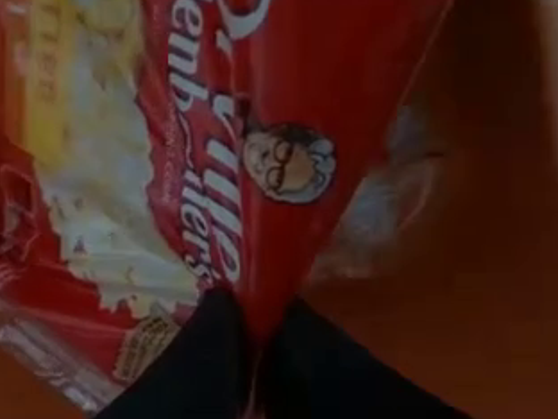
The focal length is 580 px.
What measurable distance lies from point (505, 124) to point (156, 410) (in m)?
0.193

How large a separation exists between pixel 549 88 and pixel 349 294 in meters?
0.103

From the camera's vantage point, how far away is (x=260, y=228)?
105 mm

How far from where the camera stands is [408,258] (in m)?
0.234

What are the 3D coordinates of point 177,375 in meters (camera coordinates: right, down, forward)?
(-0.012, 0.020, 0.069)

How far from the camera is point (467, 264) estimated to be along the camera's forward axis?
0.237 m

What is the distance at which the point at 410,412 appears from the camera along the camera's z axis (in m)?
0.064

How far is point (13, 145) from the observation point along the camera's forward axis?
0.173 metres

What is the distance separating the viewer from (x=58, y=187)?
171 mm

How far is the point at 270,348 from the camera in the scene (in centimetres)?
8.9

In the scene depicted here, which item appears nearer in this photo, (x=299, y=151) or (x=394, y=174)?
(x=299, y=151)

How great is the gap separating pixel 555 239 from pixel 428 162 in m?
0.058

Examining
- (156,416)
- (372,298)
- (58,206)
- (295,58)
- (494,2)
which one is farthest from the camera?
(372,298)

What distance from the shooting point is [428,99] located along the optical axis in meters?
0.217

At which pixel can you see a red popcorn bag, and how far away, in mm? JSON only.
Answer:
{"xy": [304, 52], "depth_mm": 105}

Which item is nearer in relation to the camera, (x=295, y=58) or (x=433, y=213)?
(x=295, y=58)

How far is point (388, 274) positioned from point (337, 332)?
0.155 m

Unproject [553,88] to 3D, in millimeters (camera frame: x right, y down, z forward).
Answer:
(95, -42, 218)
